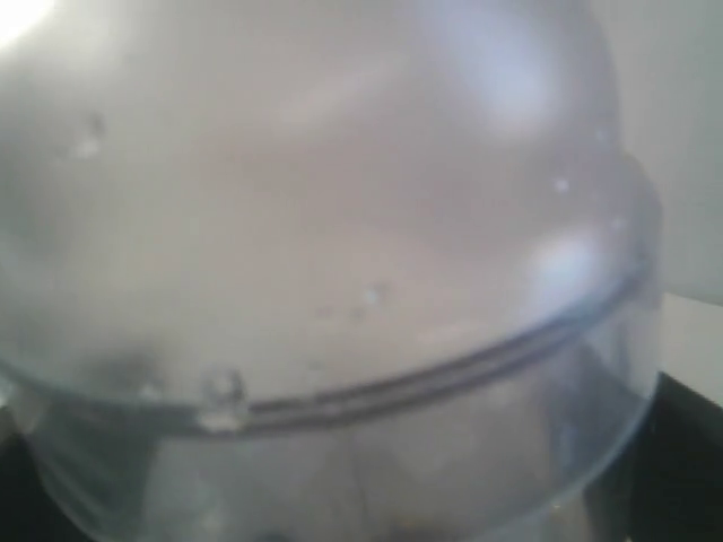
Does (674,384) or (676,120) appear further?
(676,120)

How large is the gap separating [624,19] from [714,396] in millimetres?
187

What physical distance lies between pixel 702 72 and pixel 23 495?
31.1 centimetres

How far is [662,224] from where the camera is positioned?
31.3 cm

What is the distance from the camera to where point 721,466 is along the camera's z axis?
0.078 m

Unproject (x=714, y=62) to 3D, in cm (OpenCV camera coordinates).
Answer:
(16.8, -8.7, 26.6)

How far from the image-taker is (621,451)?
10.4 centimetres

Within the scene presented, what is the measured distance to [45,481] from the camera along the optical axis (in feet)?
0.278

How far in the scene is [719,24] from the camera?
0.851 ft

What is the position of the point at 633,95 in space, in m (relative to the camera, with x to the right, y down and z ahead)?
(0.144, -0.080, 0.297)

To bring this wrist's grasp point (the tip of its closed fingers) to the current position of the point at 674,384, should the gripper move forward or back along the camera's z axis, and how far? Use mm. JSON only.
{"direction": "back", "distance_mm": 21}

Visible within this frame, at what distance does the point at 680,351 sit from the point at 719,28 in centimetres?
15.1

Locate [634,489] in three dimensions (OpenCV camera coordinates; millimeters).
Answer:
(49, 43, 100)

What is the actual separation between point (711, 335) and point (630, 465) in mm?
201

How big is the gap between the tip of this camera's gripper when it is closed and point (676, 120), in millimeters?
251

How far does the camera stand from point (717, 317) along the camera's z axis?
276 millimetres

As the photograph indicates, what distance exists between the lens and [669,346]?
0.263 meters

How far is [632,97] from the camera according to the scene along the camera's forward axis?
298 millimetres

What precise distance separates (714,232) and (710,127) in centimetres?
5.6

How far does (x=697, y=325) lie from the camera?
0.273m
